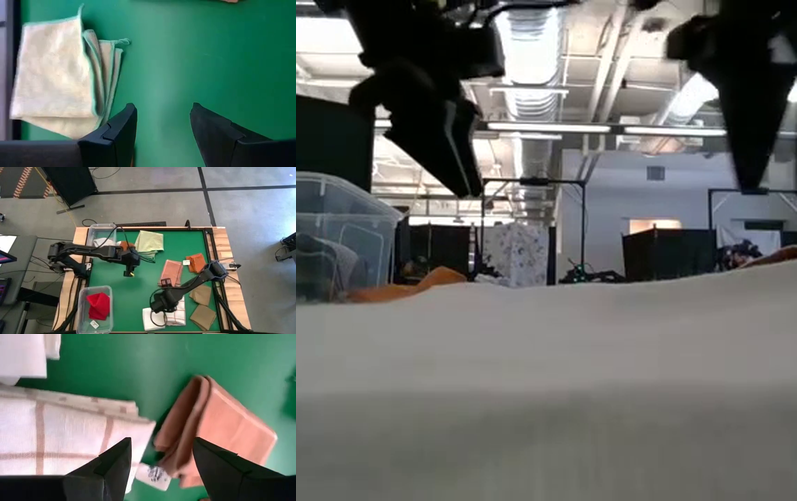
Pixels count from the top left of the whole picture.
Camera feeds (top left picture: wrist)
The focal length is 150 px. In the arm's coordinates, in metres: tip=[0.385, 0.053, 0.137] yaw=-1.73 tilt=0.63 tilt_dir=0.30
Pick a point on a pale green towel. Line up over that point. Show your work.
Pale green towel: pixel (60, 83)
Going straight down, the gripper lands at: (182, 114)
Offset right in the picture ≈ -0.210 m
Offset up in the picture ≈ 0.054 m
Picture right, in the arm's axes = (cos(yaw), sin(yaw)) = (cos(-1.73), sin(-1.73)) = (-0.159, -0.987)
Picture up, in the arm's axes = (-sin(yaw), cos(yaw)) = (0.987, -0.159)
Move = offset right × picture right + offset up × picture up = -0.210 × (-0.159, -0.987) + 0.054 × (0.987, -0.159) = (0.087, 0.199) m
Target = tip + move = (0.385, 0.053) + (0.087, 0.199) = (0.472, 0.252) m
Distance to move = √(0.087² + 0.199²) = 0.217 m
Already lined up (within 0.02 m)? 0.217 ≥ 0.02, so no
